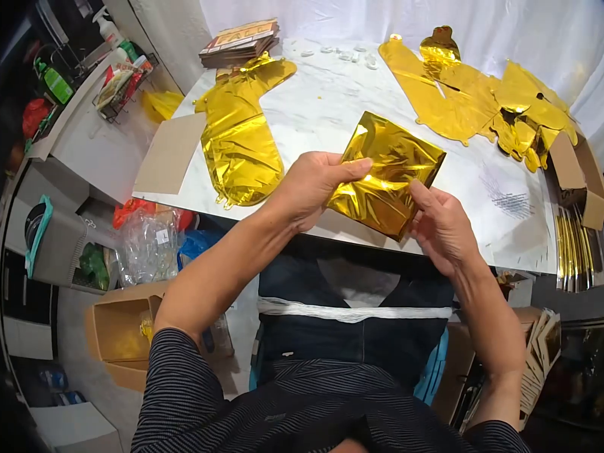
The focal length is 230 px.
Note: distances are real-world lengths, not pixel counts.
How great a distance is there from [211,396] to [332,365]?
10.11 inches

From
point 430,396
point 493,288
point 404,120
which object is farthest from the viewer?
point 430,396

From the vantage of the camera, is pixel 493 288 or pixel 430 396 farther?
pixel 430 396

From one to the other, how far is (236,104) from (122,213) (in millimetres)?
781

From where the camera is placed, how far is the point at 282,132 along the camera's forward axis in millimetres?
417

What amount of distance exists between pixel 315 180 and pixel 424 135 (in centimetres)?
28.8

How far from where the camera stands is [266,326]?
0.508 meters

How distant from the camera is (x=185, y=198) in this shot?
407 millimetres

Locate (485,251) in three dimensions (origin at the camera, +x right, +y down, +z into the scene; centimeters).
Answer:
(30.4, 4.6, 29.8)

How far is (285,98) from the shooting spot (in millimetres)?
449

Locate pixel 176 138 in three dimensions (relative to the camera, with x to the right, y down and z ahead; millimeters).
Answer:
(-301, -203, 460)

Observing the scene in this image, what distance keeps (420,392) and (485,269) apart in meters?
0.519

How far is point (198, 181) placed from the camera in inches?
16.17

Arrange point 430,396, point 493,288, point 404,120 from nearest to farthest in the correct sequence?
point 493,288 → point 404,120 → point 430,396

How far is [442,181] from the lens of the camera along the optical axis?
1.134 ft

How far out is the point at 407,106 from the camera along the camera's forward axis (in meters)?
0.404

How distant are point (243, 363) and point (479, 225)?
0.958m

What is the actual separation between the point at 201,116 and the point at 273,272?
410mm

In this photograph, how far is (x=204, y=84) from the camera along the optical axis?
0.529 m

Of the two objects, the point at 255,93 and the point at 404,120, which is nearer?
the point at 404,120

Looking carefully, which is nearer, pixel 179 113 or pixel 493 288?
pixel 493 288

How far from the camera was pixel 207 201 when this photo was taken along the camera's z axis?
0.394m

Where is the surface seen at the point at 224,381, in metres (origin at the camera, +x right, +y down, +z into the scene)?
(-0.330, 0.631, 0.757)
